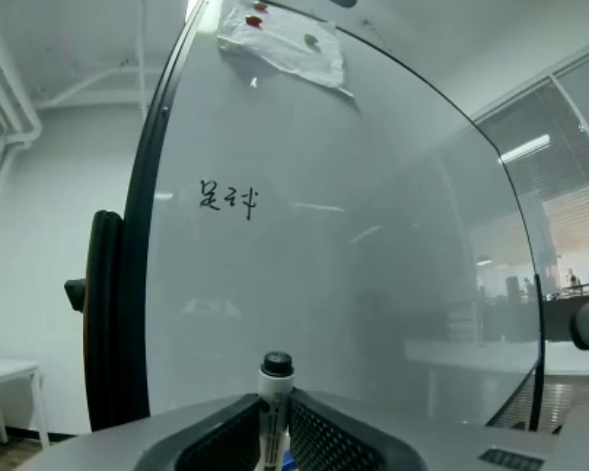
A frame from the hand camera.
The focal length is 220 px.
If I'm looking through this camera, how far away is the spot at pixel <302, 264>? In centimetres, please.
Maybe 18.2 centimetres.

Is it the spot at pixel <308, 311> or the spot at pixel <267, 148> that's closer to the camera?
The spot at pixel <308, 311>, by the look of it.

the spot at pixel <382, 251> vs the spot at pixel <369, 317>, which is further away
The spot at pixel <382, 251> is more distant.

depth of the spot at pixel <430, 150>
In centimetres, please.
That's 38.1 centimetres.

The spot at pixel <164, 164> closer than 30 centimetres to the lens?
Yes.

